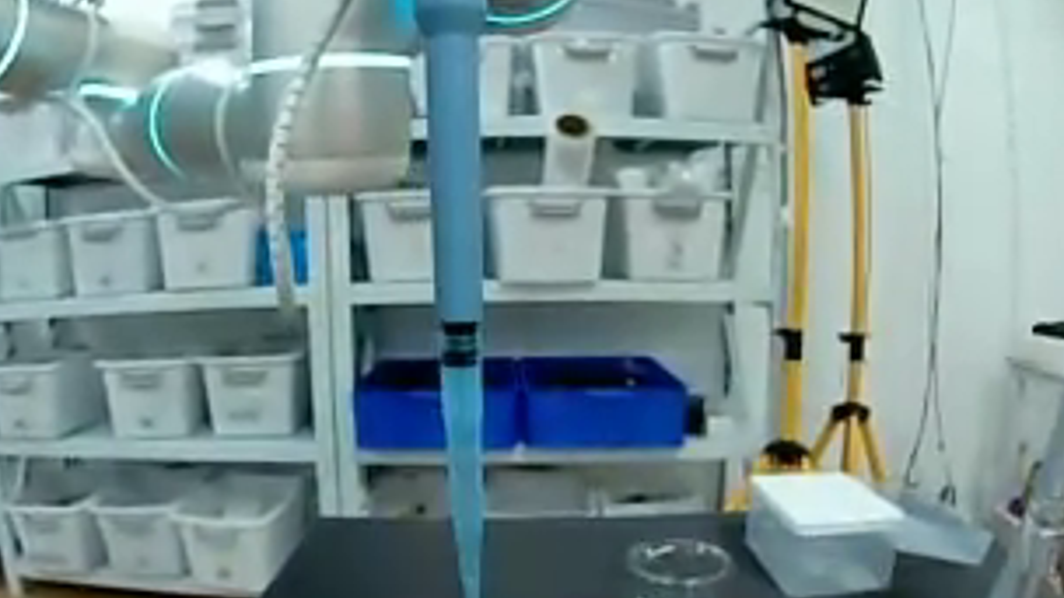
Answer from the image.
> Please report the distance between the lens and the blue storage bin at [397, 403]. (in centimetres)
185.8 cm
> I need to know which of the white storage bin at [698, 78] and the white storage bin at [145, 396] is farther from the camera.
The white storage bin at [145, 396]
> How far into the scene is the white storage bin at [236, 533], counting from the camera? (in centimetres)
194.3 cm
